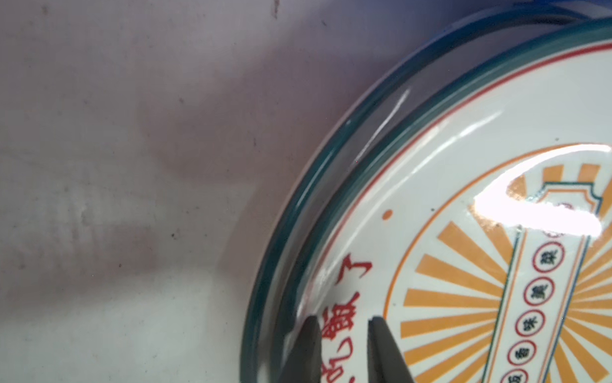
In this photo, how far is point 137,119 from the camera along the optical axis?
0.100 metres

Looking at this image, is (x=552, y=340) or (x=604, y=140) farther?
(x=552, y=340)

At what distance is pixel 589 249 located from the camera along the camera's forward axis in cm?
11.2

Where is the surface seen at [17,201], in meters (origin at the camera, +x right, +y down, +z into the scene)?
(-0.076, 0.002, 0.100)

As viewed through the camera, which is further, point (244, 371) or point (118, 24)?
point (244, 371)

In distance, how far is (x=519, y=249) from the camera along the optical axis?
0.109 meters

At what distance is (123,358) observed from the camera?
0.129 meters

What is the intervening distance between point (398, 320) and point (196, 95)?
3.66 inches

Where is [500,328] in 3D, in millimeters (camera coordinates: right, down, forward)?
(73, 47, 123)

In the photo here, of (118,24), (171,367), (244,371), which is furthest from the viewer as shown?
(171,367)

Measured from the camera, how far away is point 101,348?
125mm

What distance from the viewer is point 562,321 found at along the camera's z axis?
4.93 inches

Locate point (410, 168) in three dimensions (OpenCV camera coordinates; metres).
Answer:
(0.028, -0.006, 0.086)

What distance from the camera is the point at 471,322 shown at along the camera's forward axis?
121 millimetres

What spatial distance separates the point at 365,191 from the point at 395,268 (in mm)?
32

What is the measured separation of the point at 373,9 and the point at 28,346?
14.5cm

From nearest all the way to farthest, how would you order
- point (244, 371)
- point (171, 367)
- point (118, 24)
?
1. point (118, 24)
2. point (244, 371)
3. point (171, 367)

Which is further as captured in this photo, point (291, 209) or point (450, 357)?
point (450, 357)

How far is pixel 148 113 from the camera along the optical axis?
0.100m

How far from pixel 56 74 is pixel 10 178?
1.13 inches

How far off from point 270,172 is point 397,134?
0.052 meters

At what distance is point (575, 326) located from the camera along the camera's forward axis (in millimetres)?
127

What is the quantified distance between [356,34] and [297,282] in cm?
7.5
